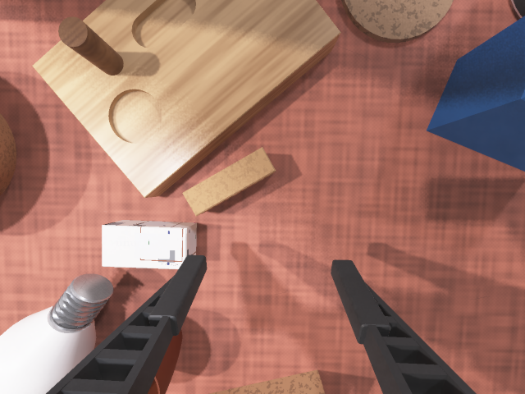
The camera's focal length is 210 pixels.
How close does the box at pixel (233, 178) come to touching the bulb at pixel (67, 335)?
Approximately 8.0 cm
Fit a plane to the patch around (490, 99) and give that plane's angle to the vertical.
Approximately 0 deg
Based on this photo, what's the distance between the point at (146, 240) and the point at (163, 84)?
Approximately 10.6 cm
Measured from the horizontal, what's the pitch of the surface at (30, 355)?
Approximately 29 deg
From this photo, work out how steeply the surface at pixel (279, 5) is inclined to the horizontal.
Approximately 0 deg
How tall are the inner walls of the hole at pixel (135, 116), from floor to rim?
Approximately 0.3 cm
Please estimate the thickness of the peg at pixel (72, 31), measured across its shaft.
Approximately 1.6 cm
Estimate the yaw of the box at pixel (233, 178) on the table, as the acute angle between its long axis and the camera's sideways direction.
Approximately 30 deg
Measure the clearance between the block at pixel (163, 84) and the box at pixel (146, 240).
Approximately 1.9 cm
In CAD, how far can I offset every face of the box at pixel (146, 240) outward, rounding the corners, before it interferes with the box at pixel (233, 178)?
Approximately 1.1 cm
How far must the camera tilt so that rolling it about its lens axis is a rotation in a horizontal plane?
Approximately 3 deg
